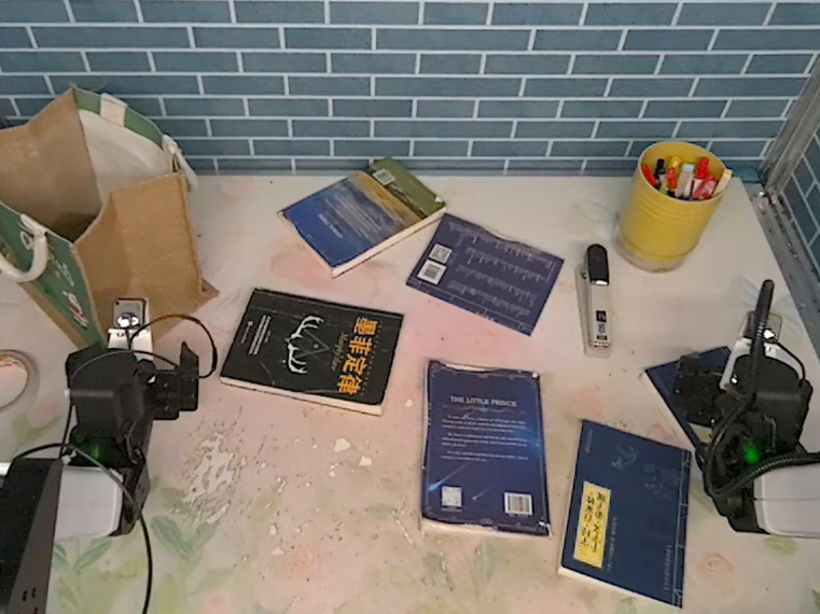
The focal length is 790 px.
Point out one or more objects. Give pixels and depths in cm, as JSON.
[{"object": "dark blue starry book", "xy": [484, 444], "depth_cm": 94.7}, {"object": "yellow pen holder cup", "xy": [659, 231], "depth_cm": 107.0}]
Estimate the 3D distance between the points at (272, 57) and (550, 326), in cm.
53.1
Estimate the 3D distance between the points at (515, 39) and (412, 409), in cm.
52.1
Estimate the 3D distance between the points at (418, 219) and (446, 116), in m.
0.159
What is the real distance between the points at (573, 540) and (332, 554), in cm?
26.3
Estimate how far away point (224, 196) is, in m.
1.213
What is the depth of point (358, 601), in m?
0.839
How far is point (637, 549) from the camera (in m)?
0.865
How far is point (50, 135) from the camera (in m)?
0.989
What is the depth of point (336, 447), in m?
0.949
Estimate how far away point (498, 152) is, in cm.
124.9
